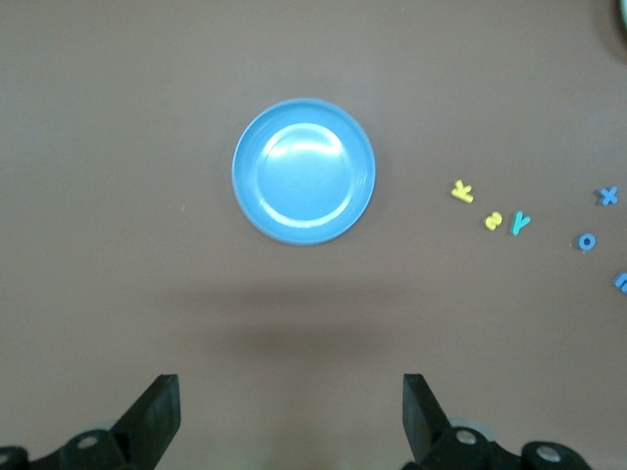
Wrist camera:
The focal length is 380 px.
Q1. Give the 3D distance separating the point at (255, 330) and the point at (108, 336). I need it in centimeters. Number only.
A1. 22

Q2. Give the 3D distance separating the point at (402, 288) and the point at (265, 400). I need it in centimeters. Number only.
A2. 28

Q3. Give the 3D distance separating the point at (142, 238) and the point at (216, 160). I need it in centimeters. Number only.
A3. 16

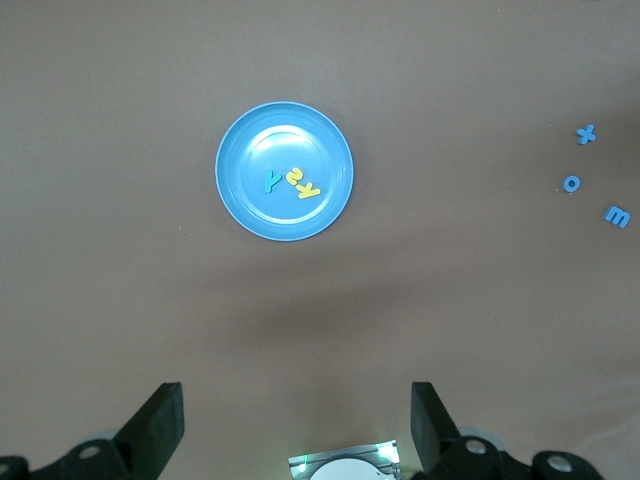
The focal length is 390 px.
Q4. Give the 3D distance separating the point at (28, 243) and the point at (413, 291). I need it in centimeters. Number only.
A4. 60

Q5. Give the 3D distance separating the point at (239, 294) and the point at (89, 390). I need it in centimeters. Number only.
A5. 30

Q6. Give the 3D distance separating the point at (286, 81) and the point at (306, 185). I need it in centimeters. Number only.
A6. 15

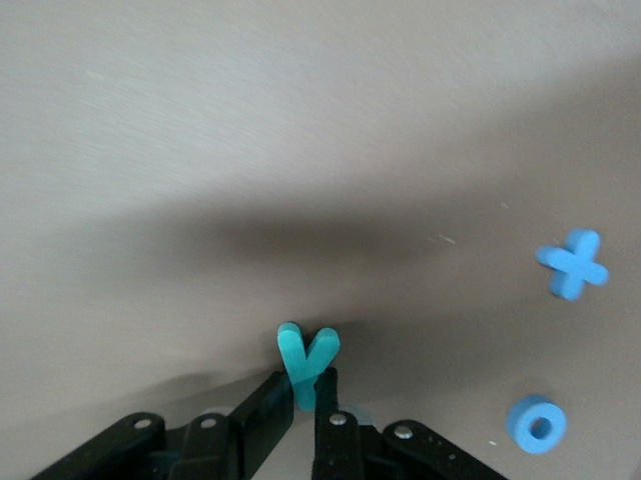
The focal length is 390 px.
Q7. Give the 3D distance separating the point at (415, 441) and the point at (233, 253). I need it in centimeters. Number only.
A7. 9

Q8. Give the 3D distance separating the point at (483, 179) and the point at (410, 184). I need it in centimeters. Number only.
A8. 3

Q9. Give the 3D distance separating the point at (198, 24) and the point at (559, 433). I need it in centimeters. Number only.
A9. 23

